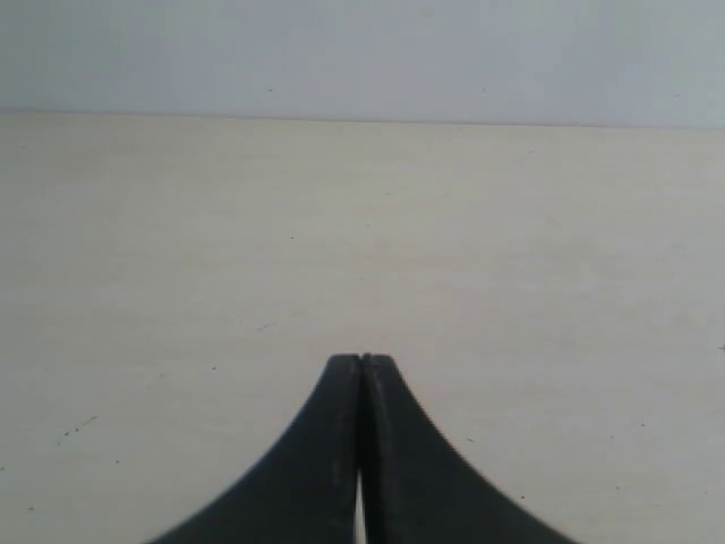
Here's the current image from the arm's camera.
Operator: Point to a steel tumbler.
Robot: Steel tumbler not visible.
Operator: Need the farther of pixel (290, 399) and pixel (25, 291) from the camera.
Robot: Pixel (25, 291).
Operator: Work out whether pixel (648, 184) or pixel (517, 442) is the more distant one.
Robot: Pixel (648, 184).
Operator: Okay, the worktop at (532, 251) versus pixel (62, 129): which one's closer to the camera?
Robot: The worktop at (532, 251).
